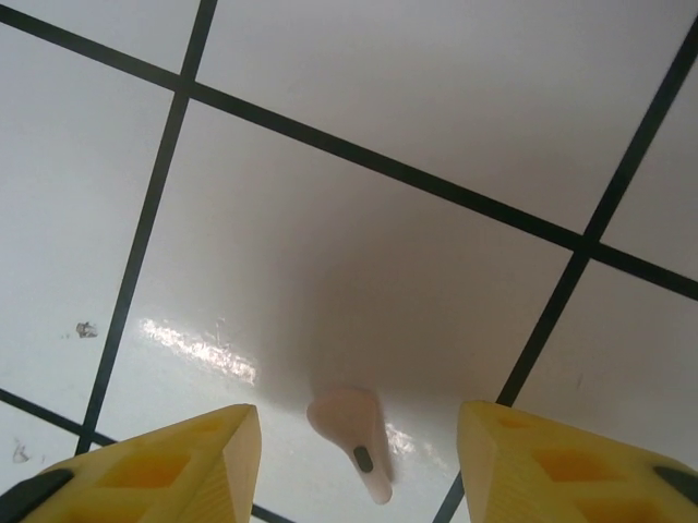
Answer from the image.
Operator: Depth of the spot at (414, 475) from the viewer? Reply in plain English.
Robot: From the lens, the spot at (414, 475) is about 4.4in away.
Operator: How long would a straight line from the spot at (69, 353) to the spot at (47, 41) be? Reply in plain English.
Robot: In the real scene, the spot at (69, 353) and the spot at (47, 41) are separated by 3.2in, point to point.
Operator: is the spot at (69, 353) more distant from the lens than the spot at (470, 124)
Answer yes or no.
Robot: yes
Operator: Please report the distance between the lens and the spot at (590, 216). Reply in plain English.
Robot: From the lens, the spot at (590, 216) is about 3.7in away.
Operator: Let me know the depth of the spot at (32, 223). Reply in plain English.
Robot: The distance between the camera and the spot at (32, 223) comes out to 4.4in.
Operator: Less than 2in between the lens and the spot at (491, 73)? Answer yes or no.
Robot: no
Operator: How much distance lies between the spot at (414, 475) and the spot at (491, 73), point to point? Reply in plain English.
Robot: Measured in 3D, the distance from the spot at (414, 475) to the spot at (491, 73) is 3.9in.
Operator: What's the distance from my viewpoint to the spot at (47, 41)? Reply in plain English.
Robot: The spot at (47, 41) lies at roughly 4.1in from the camera.
